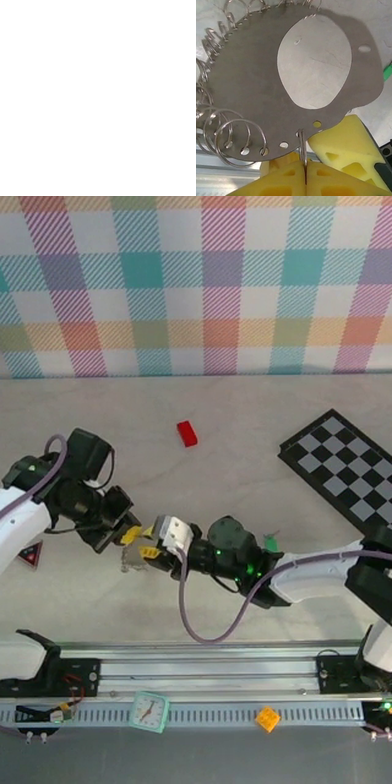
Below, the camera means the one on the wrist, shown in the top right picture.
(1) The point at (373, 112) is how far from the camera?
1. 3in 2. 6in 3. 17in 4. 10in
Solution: 3
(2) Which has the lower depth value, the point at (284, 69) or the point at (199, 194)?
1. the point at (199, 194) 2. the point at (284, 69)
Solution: 2
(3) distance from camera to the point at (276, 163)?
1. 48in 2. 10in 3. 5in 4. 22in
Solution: 3
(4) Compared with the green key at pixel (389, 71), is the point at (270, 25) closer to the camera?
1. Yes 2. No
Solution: 1
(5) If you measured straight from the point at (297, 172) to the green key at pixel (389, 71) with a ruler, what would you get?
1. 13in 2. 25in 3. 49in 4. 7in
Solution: 1
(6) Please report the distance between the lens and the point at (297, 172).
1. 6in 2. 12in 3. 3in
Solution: 3
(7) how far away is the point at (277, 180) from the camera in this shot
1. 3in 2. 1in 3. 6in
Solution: 1
